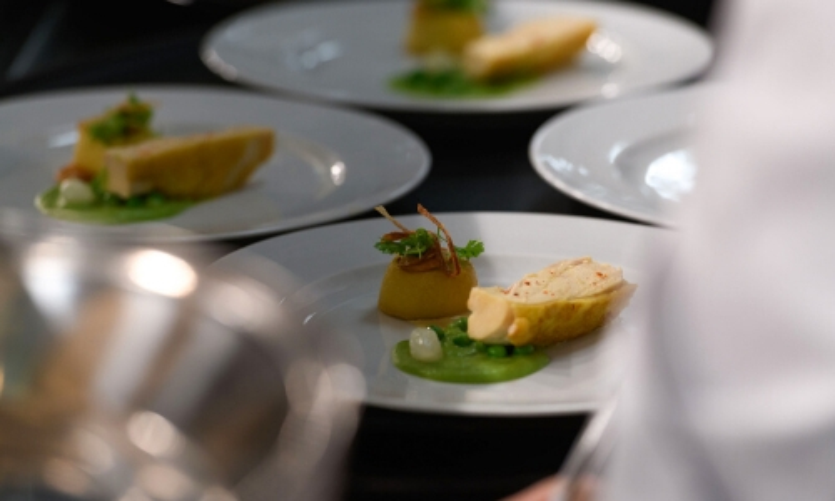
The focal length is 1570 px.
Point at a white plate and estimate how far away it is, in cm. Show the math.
Pixel: (505, 259)
Edges: (217, 263), (632, 319)
Size in the image = √((632 − 217)² + (319 − 263)²) = 419 px
Real size ≈ 22.2 cm
Distance = focal length × real size ÷ size in the image = 1570 × 22.2 ÷ 419 = 83.2 cm
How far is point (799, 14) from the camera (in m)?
0.525
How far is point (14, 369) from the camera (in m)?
0.592
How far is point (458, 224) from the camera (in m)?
0.885
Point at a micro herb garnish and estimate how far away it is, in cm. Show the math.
Pixel: (426, 246)
Edges: (383, 236), (476, 256)
Size in the image = √((476 − 383)² + (256 − 236)²) = 95 px
Real size ≈ 5.0 cm
Distance = focal length × real size ÷ size in the image = 1570 × 5.0 ÷ 95 = 82.6 cm
